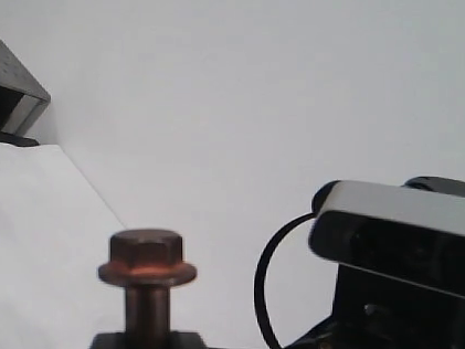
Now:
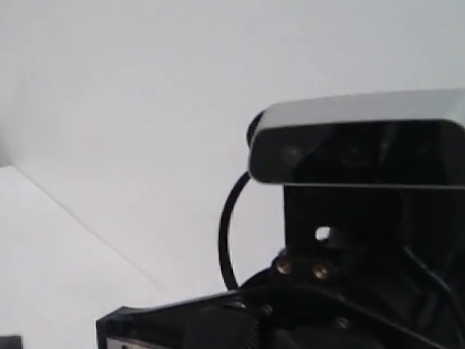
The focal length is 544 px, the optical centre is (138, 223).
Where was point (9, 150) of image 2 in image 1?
[59, 129]
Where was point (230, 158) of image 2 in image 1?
[275, 180]
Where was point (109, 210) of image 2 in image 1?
[144, 207]
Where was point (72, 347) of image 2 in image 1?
[86, 332]
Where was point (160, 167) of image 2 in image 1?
[203, 175]
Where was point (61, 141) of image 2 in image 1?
[111, 131]
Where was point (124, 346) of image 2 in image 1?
moved
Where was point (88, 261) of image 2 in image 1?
hidden
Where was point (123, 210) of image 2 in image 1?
[157, 210]
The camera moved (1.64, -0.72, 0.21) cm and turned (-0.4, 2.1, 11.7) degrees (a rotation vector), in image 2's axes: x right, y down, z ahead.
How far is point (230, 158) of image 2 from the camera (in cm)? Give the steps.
Same point in image 1: (275, 180)
Lens distortion: small
Without the rotation = (275, 180) rotated by (0.4, -2.1, -11.7) degrees = (242, 152)
Shift in x = 242 - 230 = 12 px
Pixels from centre = 242 - 138 = 104 px
Depth = (focal length * move right - pixels from centre * move ahead) / shift = (544 * 1.64 - 104 * 0.21) / 12 = (892.16 - 21.84) / 12 = 870.32 / 12 = 72.5 cm
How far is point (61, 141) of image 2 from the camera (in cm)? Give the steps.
Same point in image 1: (111, 131)
Lens distortion: small
Without the rotation = (111, 131) rotated by (0.4, -2.1, -11.7) degrees = (72, 136)
Shift in x = 72 - 61 = 11 px
Pixels from centre = 72 - 138 = -66 px
Depth = (focal length * move right - pixels from centre * move ahead) / shift = (544 * 1.64 - (-66) * 0.21) / 11 = (892.16 - (-13.86)) / 11 = 906.02 / 11 = 82.4 cm
